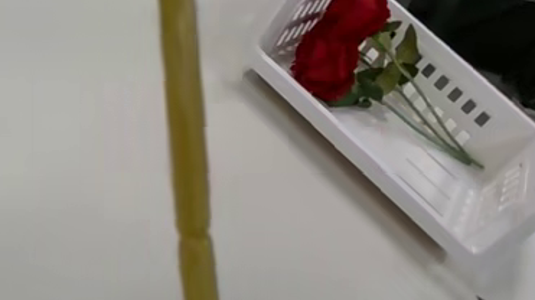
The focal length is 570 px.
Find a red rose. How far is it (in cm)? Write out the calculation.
Position in the image: (323, 67)
Endpoints: (297, 50), (354, 79)
Apparent span = √((354 - 297)² + (79 - 50)²) = 64 px
Physical span ≈ 7.6 cm
Distance = focal length · physical span / apparent span = 570 · 7.6 / 64 = 67.7 cm
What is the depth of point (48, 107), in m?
0.452
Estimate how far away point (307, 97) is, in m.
0.620
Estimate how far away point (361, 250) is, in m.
0.542
